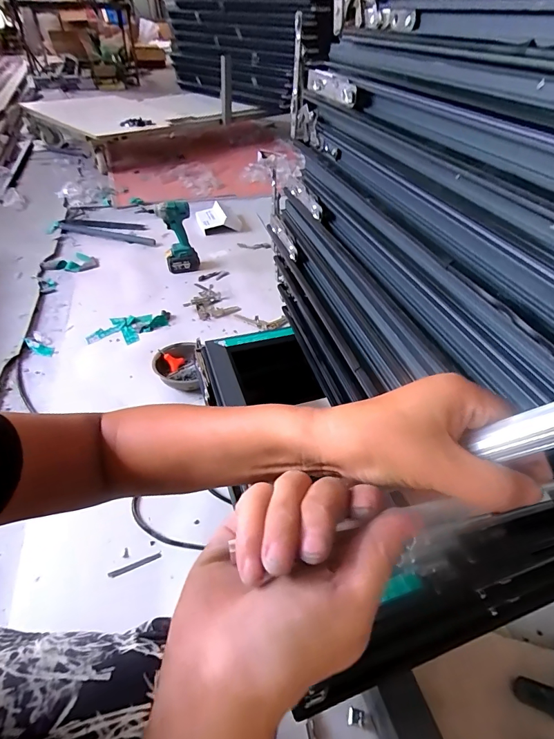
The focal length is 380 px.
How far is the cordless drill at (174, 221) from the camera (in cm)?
145.3
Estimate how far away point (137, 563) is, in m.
0.724
